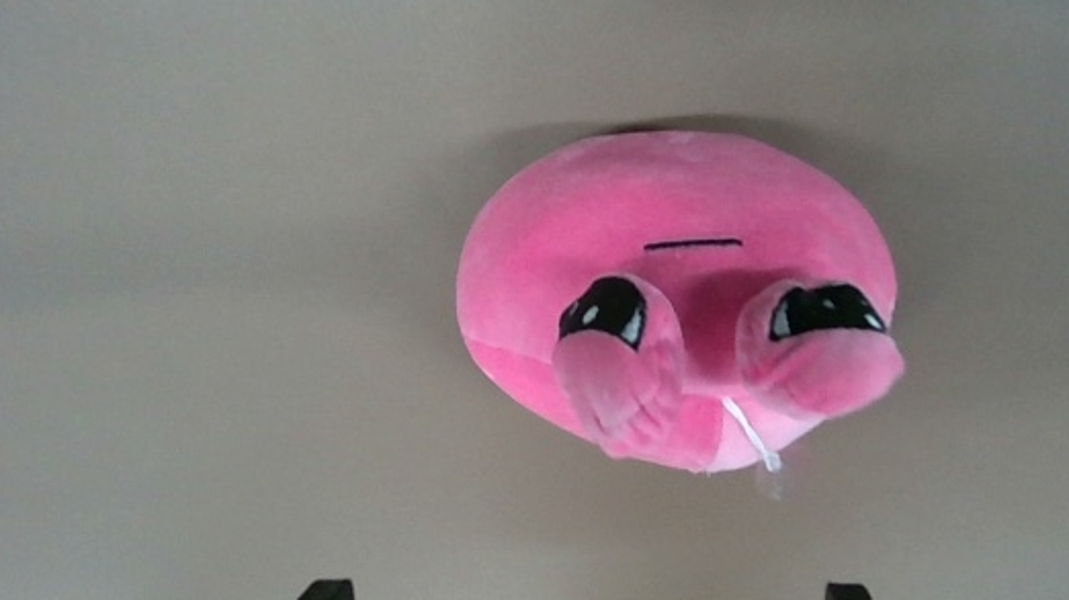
the small pale pink plush span across: 7.2 in
distance camera to the small pale pink plush: 11.0 in
